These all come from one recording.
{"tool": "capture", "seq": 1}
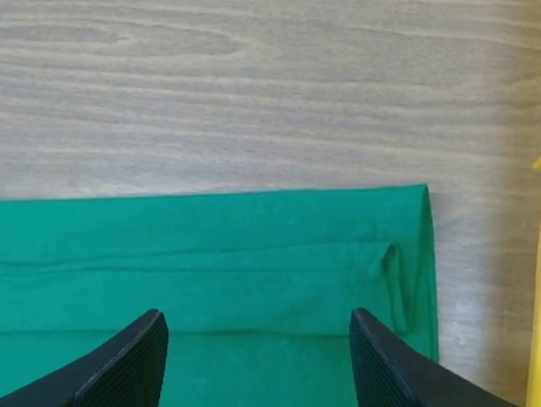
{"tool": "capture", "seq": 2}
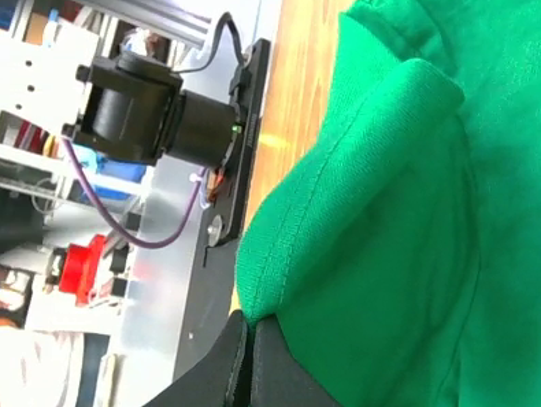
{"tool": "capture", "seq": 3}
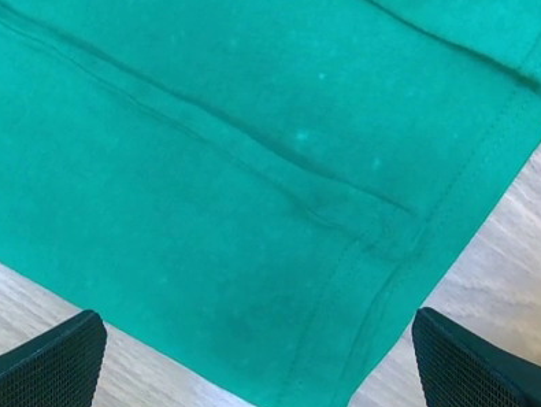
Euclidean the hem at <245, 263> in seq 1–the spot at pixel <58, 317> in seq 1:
10.0 centimetres
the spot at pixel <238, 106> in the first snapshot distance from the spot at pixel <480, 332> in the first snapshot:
15.5 centimetres
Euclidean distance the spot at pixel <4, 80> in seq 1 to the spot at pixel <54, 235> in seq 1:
10.0 centimetres
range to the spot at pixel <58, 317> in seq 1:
26.7 centimetres
